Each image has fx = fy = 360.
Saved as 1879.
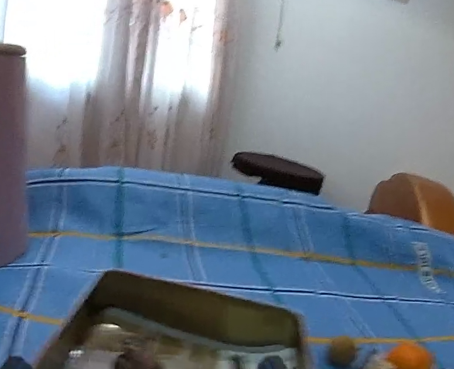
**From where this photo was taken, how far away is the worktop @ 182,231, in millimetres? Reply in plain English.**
From the lens, the worktop @ 182,231 is about 418 millimetres away.

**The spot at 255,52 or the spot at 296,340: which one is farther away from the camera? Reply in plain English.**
Of the spot at 255,52 and the spot at 296,340, the camera is farther from the spot at 255,52.

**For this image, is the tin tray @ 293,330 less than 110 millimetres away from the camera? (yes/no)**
no

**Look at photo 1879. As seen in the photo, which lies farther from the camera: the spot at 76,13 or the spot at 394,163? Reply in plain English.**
Seen from the camera, of the spot at 76,13 and the spot at 394,163 the further one is the spot at 394,163.

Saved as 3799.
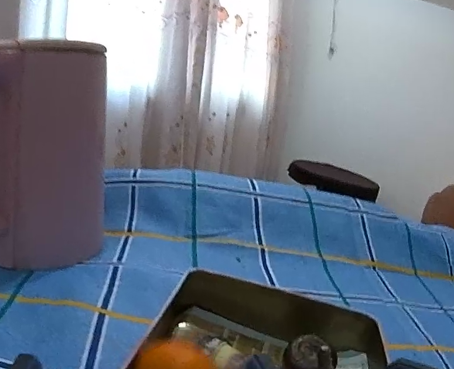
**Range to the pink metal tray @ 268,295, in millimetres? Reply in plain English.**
Seen from the camera, the pink metal tray @ 268,295 lies at a depth of 251 millimetres.

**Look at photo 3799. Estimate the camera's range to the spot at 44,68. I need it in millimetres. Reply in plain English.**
Looking through the camera, the spot at 44,68 is about 261 millimetres away.

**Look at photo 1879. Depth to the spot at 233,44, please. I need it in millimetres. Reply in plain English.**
Along the camera's viewing axis, the spot at 233,44 is 2430 millimetres out.

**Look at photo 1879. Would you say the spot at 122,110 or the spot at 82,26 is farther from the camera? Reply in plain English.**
Of the two, the spot at 122,110 and the spot at 82,26, the farther is the spot at 122,110.

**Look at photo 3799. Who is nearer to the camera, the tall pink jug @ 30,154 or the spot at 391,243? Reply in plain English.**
For the tall pink jug @ 30,154 versus the spot at 391,243, closer to the camera is the tall pink jug @ 30,154.

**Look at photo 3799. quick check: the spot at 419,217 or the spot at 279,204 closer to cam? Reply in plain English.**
Between the spot at 419,217 and the spot at 279,204, the one that comes first in depth is the spot at 279,204.

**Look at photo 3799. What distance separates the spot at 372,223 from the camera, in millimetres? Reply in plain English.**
Relative to the camera, the spot at 372,223 sits at a depth of 472 millimetres.

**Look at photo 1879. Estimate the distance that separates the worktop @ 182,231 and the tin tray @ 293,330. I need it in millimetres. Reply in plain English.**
A string stretched from the worktop @ 182,231 to the tin tray @ 293,330 would measure 212 millimetres.

